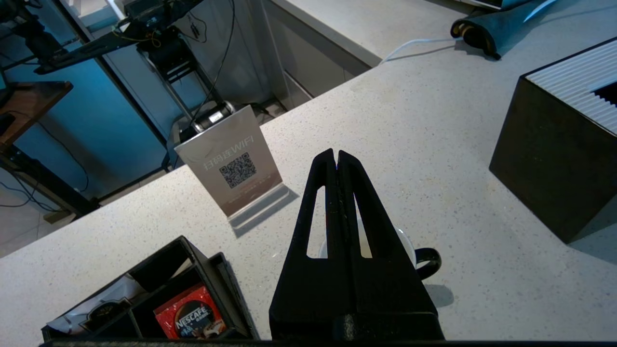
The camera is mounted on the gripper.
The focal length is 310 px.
- Which vertical rule-of-thirds line is the compartment organiser located at (159, 289) farther from: left or right?
= right
- If something struck the compartment organiser located at (159, 289) on its right as seen in the photo, would the compartment organiser located at (159, 289) move toward the middle or the edge of the frame?
= the edge
- Sharing only one half of the picture, left or right, which half would mostly show the red sachet located at (190, 318)?
= left
- Which border of the frame, left or right, lies nearest the red sachet located at (190, 318)?
= left
